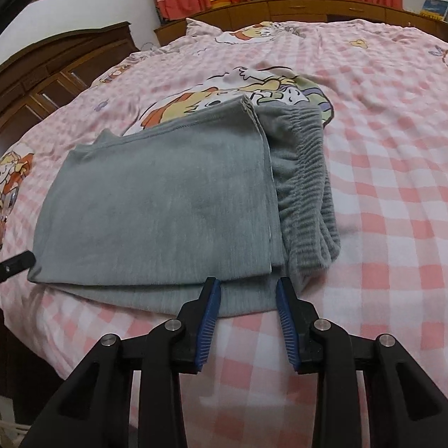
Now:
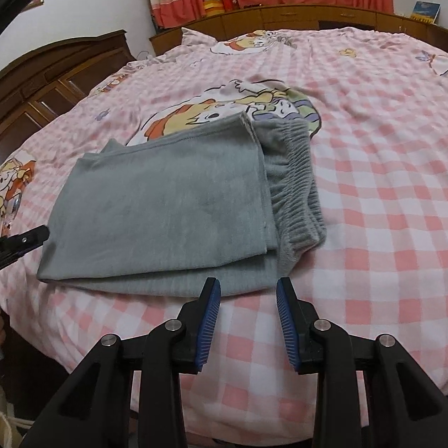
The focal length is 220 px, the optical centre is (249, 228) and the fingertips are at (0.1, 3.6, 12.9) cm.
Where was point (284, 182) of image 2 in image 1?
[293, 182]
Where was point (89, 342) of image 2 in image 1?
[73, 352]
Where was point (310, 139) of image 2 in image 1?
[323, 129]
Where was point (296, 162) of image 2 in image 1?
[306, 158]
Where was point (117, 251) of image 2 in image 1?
[102, 256]
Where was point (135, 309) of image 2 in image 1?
[121, 320]
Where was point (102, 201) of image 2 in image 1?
[88, 199]
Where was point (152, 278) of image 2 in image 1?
[139, 290]
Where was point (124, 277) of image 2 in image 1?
[108, 287]
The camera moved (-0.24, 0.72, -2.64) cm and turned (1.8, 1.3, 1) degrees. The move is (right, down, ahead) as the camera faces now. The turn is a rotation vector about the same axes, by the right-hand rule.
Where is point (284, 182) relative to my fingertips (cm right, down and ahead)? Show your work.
Match in image 1: (293, 182)
Lens distortion: small
Without the rotation = (293, 182) rotated by (-1.8, -1.3, -1) degrees = (287, 189)
Disparity in y = 189 - 182 = 7 px, too small to triangulate
Depth by eye ≈ 16.1 cm
Right of the camera ≈ 2.7 cm
Down from the camera ≈ -3.5 cm
From the fingertips = (right, down, depth) - fingertips = (2.7, -3.5, 16.1) - (0.1, 3.6, 12.9) = (2.6, -7.1, 3.2) cm
Would the fingertips close on that exact spot? no
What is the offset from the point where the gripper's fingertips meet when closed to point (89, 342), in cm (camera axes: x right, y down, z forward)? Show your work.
Match in image 1: (73, 352)
Lens distortion: too large to triangulate
Depth by eye ≈ 13.6 cm
Right of the camera ≈ -14.3 cm
Down from the camera ≈ 10.2 cm
From the fingertips = (right, down, depth) - fingertips = (-14.3, 10.2, 13.6) - (0.1, 3.6, 12.9) = (-14.4, 6.6, 0.7) cm
Would the fingertips close on that exact spot? no
